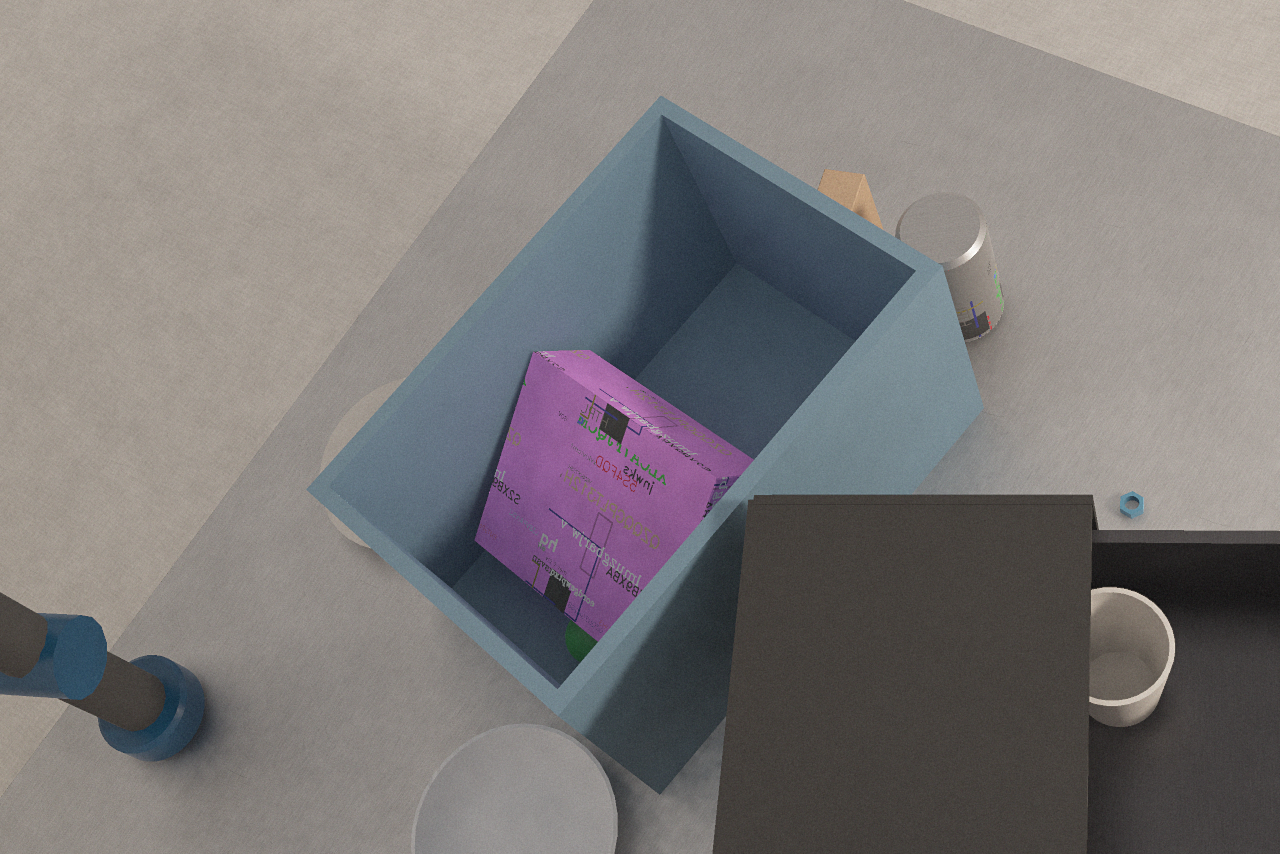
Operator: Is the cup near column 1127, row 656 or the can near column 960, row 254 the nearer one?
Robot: The cup
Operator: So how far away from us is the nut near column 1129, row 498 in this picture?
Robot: ~4.0 feet
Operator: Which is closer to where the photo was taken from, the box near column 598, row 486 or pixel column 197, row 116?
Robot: The box near column 598, row 486
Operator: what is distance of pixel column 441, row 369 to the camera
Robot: ~3.9 feet
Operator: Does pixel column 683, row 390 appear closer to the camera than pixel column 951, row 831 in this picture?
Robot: No
